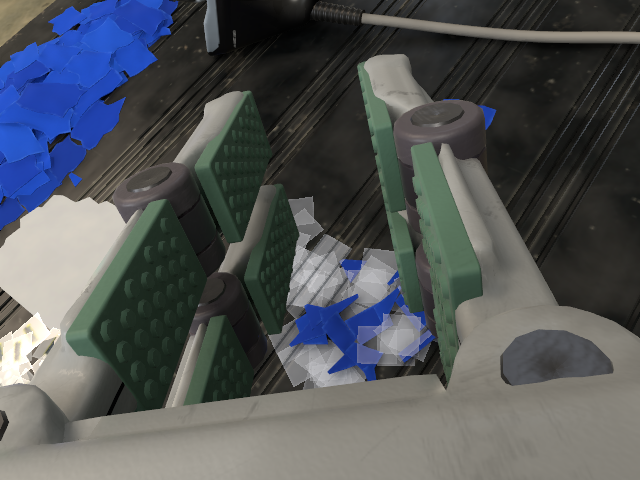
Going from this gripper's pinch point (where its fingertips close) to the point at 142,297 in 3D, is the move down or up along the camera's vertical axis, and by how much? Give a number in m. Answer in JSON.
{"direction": "down", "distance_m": 0.023}

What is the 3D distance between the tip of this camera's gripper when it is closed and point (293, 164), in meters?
0.20

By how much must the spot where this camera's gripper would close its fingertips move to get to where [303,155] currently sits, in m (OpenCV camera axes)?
(-0.012, -0.044, 0.198)

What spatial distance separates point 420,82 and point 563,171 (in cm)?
11.5

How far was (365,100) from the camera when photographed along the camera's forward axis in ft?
0.36

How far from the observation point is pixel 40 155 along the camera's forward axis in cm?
37.6

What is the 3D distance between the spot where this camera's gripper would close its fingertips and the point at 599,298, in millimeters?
191

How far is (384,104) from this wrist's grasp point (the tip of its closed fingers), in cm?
3.6

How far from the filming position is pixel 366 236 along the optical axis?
0.29 metres

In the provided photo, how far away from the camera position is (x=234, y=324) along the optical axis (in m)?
0.11

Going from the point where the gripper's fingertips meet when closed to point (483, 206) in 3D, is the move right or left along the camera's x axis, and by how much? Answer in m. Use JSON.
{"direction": "right", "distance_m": 0.022}

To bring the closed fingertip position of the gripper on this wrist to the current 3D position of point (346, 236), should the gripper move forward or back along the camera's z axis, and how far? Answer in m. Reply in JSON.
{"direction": "forward", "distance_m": 0.164}

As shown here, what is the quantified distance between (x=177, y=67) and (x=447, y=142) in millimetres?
370

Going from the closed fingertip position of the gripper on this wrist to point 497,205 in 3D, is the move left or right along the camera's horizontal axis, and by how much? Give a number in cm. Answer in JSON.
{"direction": "right", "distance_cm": 2.4}

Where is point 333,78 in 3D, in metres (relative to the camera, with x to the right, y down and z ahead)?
(0.010, -0.121, 0.354)

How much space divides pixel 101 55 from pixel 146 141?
115 mm

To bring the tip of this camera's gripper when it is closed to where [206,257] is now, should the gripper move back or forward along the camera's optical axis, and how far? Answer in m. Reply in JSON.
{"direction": "back", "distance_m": 0.031}

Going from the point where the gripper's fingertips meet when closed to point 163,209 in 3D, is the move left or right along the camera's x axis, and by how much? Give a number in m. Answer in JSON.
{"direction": "left", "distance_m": 0.029}

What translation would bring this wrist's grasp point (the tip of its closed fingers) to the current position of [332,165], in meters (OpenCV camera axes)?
(0.007, -0.036, 0.189)

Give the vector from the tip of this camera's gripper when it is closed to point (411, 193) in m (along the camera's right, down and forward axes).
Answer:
(0.016, 0.006, -0.040)
